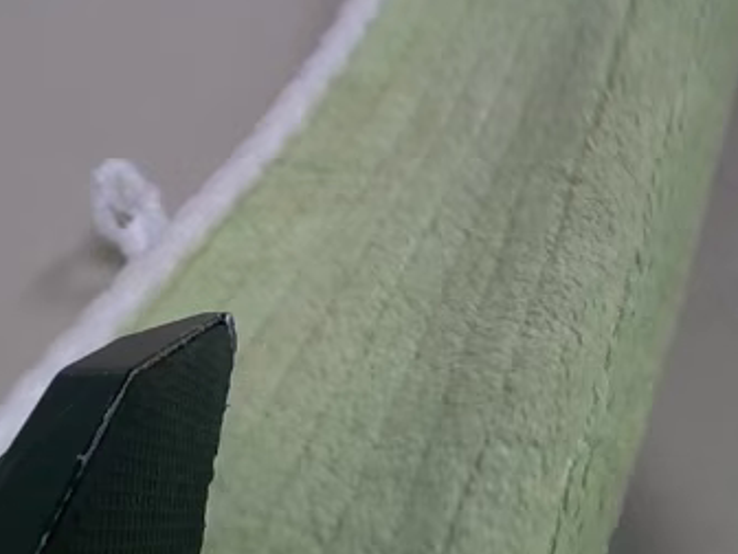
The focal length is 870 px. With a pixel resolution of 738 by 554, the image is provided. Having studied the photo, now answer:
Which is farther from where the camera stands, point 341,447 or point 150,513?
point 341,447

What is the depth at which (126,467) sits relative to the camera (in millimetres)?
74

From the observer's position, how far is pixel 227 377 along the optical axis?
10.0 cm

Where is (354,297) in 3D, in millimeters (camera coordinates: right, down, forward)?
(-2, 3, 142)

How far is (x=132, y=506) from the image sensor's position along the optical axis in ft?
0.245

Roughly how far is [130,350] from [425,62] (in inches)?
4.92

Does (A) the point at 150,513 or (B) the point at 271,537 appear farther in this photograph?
(B) the point at 271,537

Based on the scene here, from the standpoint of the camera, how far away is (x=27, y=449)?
0.070 m

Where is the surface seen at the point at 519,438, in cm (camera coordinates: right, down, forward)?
(2.0, 2.2, 11.5)

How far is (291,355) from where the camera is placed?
0.137 meters

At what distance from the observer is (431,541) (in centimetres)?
10.8

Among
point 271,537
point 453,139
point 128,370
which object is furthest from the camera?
point 453,139

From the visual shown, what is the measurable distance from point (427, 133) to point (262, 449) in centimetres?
7.7

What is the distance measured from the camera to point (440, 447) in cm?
11.5

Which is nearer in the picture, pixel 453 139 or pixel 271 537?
pixel 271 537

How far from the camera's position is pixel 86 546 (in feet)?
0.220

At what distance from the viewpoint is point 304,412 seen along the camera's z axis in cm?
12.7

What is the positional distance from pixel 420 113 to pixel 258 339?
0.209 ft

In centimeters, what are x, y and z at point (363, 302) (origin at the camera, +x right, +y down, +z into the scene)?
(-0.1, 0.4, 14.0)

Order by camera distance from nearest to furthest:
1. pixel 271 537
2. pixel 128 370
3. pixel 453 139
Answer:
pixel 128 370 → pixel 271 537 → pixel 453 139

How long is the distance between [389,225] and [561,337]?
0.042 metres

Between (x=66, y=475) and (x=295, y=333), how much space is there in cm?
7.6
